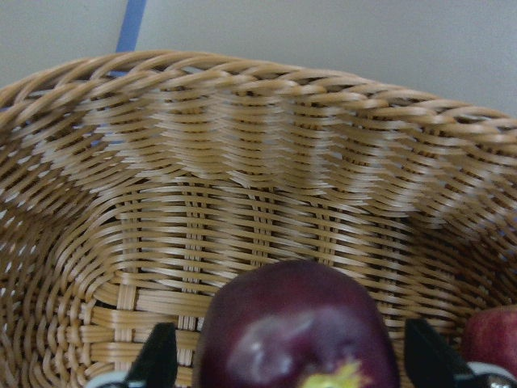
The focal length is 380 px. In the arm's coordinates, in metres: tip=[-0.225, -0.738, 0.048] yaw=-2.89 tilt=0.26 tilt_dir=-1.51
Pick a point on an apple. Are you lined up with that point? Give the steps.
Apple: at (489, 341)
Spot straight below the gripper: (287, 329)
Offset right in the image ≈ 0.080 m
Offset up in the image ≈ -0.005 m
Image right, in the arm's axes = (cos(yaw), sin(yaw)) = (cos(-2.89), sin(-2.89)) = (-0.969, -0.249)
Image up, in the arm's axes = (-sin(yaw), cos(yaw)) = (0.249, -0.969)
Move = offset right × image right + offset up × image up = 0.080 × (-0.969, -0.249) + (-0.005) × (0.249, -0.969) = (-0.079, -0.015) m
Goal = tip + move = (-0.225, -0.738) + (-0.079, -0.015) = (-0.304, -0.753) m
Length of the move = √((-0.079)² + (-0.015)²) = 0.080 m
Lined up (within 0.02 m)? 0.080 ≥ 0.02, so no
